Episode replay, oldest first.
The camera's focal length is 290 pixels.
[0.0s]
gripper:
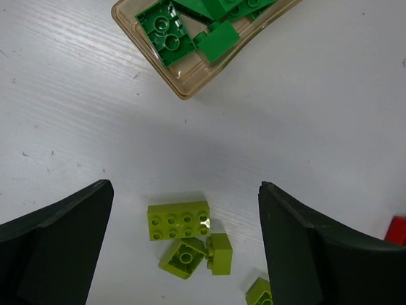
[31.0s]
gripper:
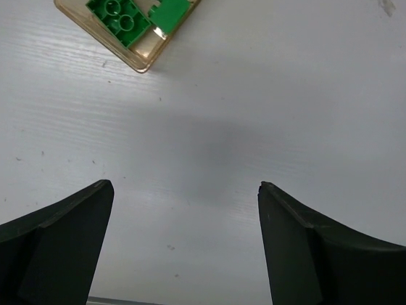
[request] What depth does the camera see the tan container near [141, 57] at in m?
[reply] about 0.270 metres
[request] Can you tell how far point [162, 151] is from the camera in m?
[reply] about 0.297 metres
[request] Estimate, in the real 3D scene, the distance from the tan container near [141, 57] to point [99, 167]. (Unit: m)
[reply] about 0.120 metres
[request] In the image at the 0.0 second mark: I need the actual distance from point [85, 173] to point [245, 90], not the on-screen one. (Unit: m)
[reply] about 0.179 metres
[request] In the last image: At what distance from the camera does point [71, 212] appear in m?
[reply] about 0.101 metres
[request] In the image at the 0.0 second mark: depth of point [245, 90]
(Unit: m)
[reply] about 0.280 metres
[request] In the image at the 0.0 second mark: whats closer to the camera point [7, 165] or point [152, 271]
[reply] point [7, 165]
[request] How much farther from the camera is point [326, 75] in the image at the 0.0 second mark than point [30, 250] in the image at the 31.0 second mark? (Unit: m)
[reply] 0.210 metres
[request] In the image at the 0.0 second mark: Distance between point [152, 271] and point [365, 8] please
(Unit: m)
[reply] about 0.348 metres
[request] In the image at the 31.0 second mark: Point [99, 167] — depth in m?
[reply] about 0.294 metres
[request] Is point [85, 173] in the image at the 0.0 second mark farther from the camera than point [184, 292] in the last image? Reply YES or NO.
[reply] NO
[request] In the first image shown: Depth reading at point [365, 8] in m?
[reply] about 0.275 metres
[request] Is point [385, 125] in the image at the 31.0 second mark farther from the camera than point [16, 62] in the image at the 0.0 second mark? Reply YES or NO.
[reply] YES
